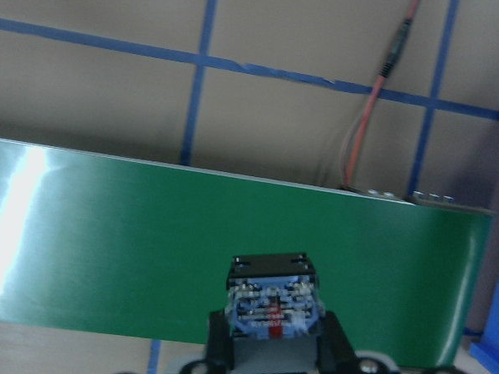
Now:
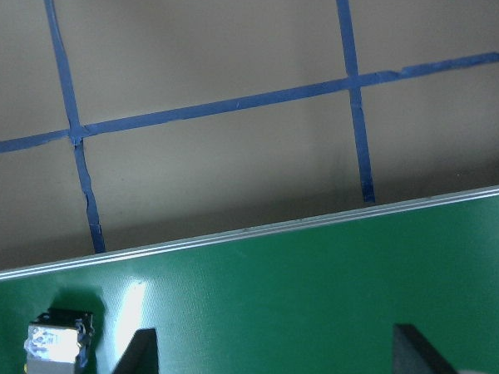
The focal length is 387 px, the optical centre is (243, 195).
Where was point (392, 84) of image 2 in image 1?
[232, 73]
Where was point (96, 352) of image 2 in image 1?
out of view
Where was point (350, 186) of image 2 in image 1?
[171, 147]
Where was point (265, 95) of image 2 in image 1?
[121, 43]
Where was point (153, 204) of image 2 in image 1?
out of view
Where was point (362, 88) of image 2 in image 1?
[206, 68]
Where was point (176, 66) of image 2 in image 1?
out of view
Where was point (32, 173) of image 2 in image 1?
out of view
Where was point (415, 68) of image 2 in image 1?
[255, 67]
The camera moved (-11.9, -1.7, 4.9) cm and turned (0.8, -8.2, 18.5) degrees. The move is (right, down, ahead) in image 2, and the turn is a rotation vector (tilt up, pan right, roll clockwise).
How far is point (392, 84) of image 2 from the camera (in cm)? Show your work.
In image 1: (232, 73)
Lens distortion: small
With the camera's turn undone = (232, 73) rotated by (-0.8, 8.2, -18.5) degrees = (249, 80)
Shift in x = 249 - 392 = -143 px
Pixels from centre = 249 - 243 = 6 px
Depth = (focal length * move right - pixels from centre * move ahead) / shift = (387 * (-11.9) - 6 * 4.9) / (-143) = (-4605.3 - 29.4) / (-143) = -4634.7 / (-143) = 32.4 cm
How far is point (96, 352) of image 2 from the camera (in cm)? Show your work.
In image 1: out of view, so can't triangulate
Depth by eye ≈ 28.8 cm
